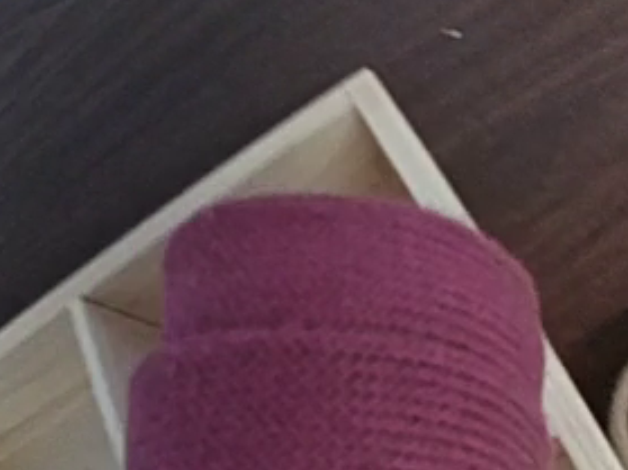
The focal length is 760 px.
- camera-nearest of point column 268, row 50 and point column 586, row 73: point column 586, row 73
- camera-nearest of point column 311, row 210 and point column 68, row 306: point column 311, row 210
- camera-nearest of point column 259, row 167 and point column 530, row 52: point column 259, row 167
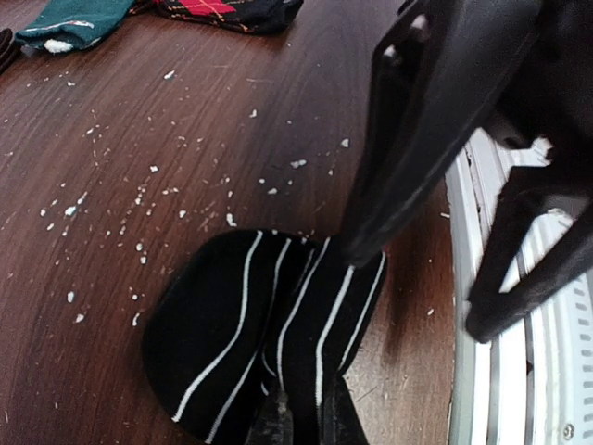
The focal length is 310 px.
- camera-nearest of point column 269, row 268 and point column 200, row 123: point column 269, row 268
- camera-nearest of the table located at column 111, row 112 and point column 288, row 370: point column 288, row 370
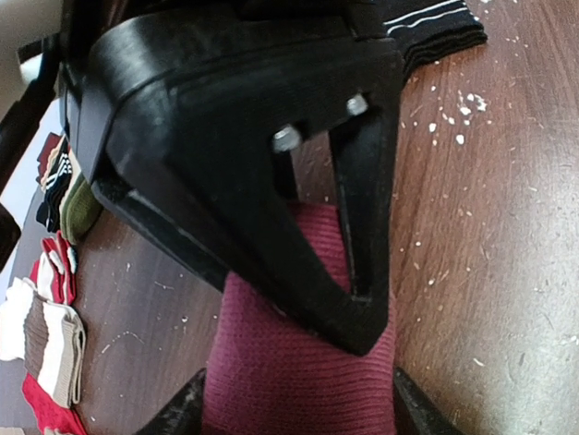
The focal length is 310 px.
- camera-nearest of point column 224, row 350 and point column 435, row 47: point column 224, row 350
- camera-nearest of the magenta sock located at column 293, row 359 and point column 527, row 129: magenta sock located at column 293, row 359
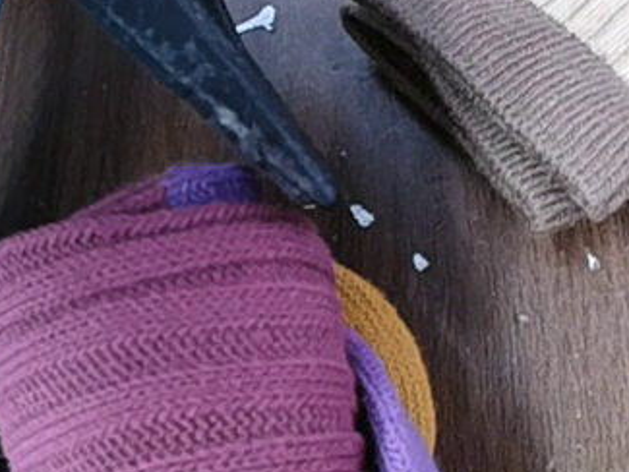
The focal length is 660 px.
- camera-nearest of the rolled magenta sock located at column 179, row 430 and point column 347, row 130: rolled magenta sock located at column 179, row 430
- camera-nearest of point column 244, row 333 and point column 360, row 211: point column 244, row 333
